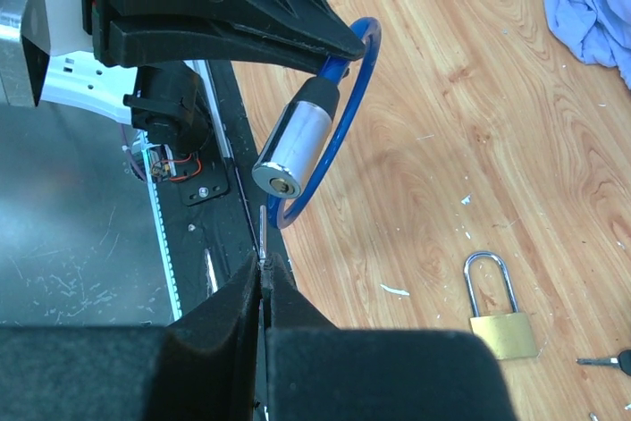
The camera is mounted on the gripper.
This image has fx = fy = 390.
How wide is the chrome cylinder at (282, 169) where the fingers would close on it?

About 0.024 m.

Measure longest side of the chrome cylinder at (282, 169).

About 0.045 m.

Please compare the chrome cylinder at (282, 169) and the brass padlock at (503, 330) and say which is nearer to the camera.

The chrome cylinder.

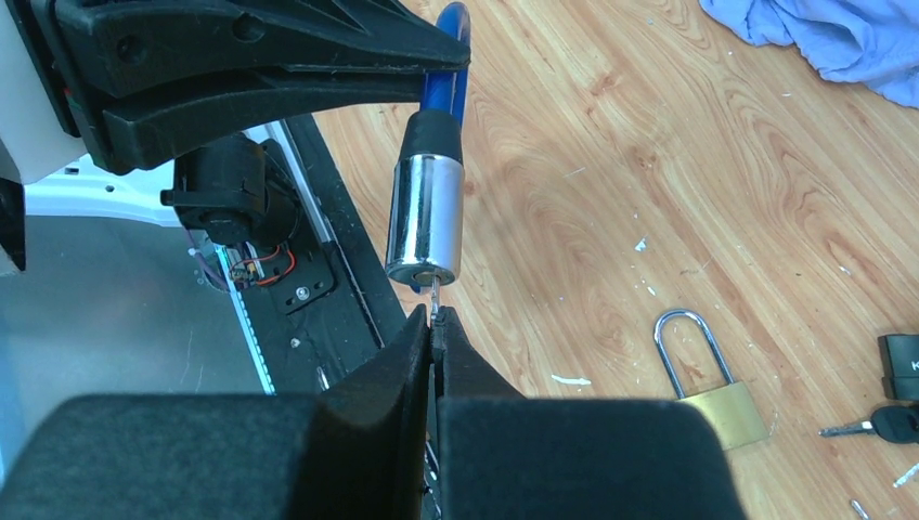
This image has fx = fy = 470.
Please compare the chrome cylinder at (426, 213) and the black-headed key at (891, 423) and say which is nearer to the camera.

The chrome cylinder.

